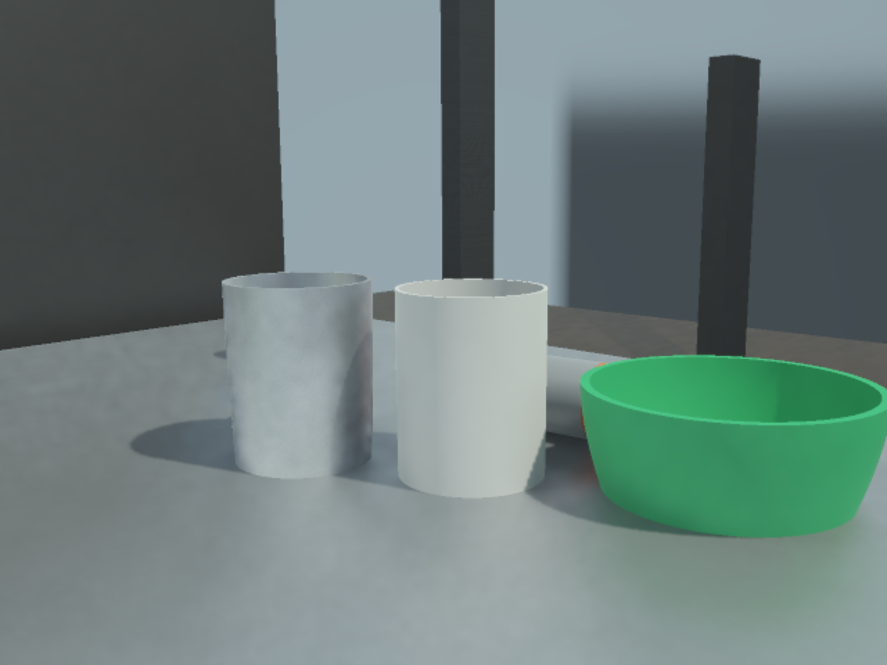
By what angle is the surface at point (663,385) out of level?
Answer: ~81 deg
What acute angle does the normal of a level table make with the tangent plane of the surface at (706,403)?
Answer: ~12 deg
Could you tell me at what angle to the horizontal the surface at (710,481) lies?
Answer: ~78 deg
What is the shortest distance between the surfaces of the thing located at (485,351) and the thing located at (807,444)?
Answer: ~1.8 cm
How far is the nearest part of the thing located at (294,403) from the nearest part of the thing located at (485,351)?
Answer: ~1.9 cm
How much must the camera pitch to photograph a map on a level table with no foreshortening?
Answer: ~80 deg
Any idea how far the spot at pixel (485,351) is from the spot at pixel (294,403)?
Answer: ~11.0 cm
